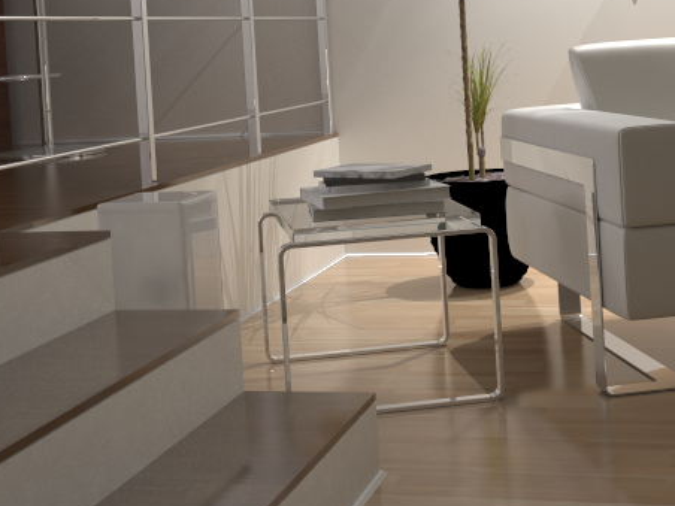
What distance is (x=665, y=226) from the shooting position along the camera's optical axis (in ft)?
8.66

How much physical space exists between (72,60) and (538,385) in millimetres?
2725

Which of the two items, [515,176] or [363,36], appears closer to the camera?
[515,176]

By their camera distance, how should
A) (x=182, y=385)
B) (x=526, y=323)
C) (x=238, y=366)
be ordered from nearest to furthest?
(x=182, y=385) → (x=238, y=366) → (x=526, y=323)

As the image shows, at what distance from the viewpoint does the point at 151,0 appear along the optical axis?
4864 mm

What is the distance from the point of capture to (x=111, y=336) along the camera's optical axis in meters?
2.30

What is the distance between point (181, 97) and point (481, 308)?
1672 mm

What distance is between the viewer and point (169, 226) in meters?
2.67

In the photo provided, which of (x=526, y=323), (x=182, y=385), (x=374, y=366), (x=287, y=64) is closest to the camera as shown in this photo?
(x=182, y=385)

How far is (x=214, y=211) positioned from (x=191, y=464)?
2.77 ft

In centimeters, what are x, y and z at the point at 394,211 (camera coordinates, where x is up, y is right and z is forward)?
(9, 12, 282)

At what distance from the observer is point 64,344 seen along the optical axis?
2.26m

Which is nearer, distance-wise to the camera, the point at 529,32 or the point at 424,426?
the point at 424,426

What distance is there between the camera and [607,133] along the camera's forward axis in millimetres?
2644

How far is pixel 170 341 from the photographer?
87.8 inches

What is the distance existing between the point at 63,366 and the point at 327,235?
0.78 m

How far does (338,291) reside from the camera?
4.15 m

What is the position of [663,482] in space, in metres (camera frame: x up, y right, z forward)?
(-0.39, 0.56, 2.29)

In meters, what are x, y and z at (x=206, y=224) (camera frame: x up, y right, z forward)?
(0.06, -0.27, 2.77)

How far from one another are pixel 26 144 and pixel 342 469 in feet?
10.6

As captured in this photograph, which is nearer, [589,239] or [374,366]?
[589,239]

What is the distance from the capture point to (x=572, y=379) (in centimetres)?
296

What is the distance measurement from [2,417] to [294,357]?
4.95ft
